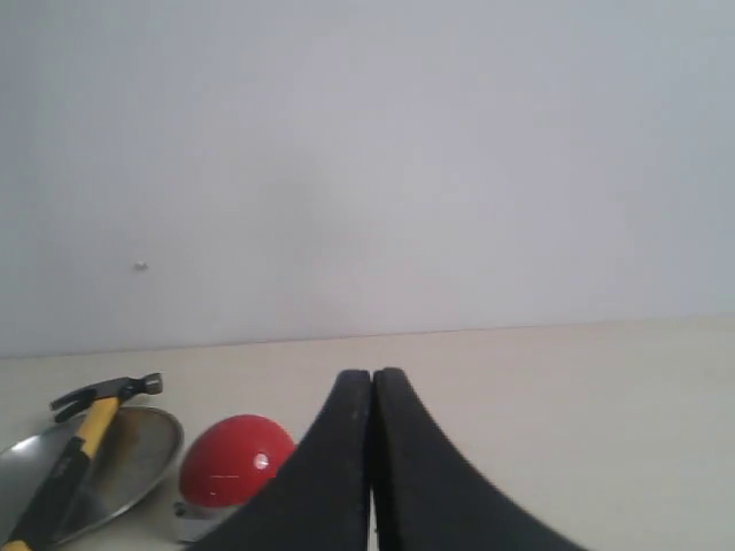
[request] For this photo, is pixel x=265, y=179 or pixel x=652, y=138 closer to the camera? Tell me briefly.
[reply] pixel x=652, y=138
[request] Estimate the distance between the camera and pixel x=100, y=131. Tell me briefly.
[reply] Roughly 70.3 cm.
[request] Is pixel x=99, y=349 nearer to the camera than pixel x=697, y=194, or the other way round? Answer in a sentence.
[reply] Pixel x=697, y=194 is closer.
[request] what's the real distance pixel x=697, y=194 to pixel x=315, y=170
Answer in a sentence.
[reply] I'd say 42.4 cm.
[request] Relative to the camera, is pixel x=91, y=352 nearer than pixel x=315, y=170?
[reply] no
